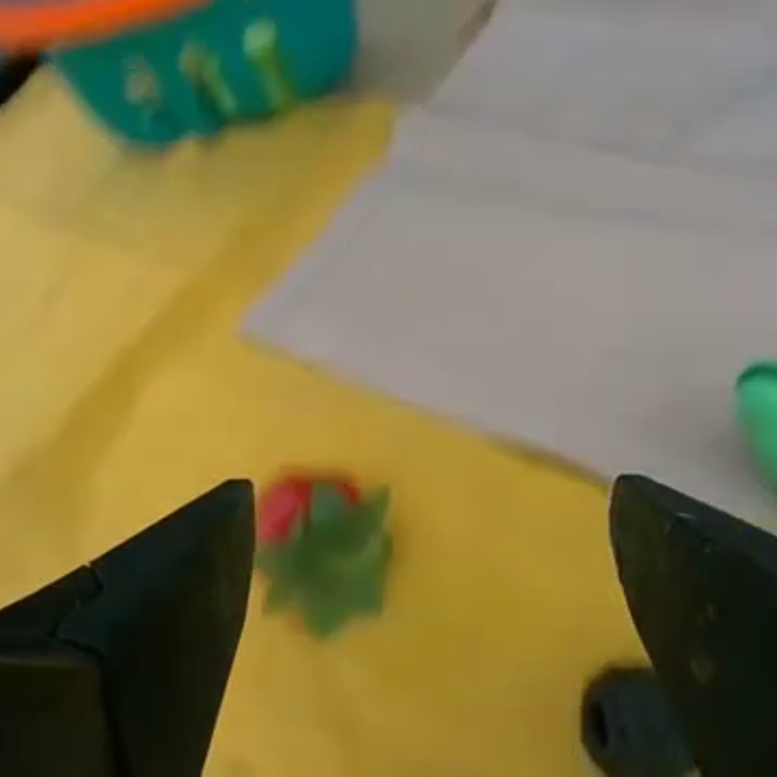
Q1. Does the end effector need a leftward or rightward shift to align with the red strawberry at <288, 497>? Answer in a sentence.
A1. For alignment with the red strawberry at <288, 497>, the direction of travel is left.

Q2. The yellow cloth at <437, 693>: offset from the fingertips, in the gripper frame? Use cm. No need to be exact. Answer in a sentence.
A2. In the gripper's frame, the offset from the fingertips to the yellow cloth at <437, 693> is 1 centimeter right, 6 centimeters down and 3 centimeters forward.

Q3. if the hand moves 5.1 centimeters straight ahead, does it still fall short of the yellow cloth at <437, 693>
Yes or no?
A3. no

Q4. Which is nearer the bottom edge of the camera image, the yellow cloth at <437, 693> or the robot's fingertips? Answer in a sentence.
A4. The yellow cloth at <437, 693> is nearer the bottom of the camera image than the robot's fingertips.

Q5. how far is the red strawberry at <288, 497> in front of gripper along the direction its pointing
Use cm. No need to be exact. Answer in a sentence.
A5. Projected onto the approach axis, the distance from the fingertips to the red strawberry at <288, 497> comes to 5 centimeters.

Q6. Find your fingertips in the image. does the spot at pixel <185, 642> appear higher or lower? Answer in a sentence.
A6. In the image, the spot at pixel <185, 642> appears lower than the fingertips.

